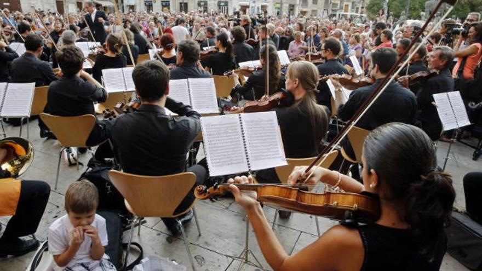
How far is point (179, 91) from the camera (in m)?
3.289
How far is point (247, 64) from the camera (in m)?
5.559
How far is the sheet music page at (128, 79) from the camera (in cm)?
432.0
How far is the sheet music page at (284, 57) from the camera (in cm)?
615.6
